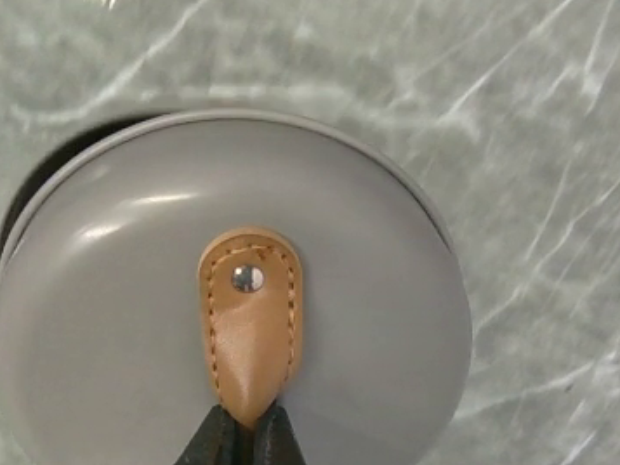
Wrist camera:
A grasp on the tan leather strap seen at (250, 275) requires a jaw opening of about 1.9 centimetres.
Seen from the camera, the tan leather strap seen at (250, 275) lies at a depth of 12.8 centimetres.
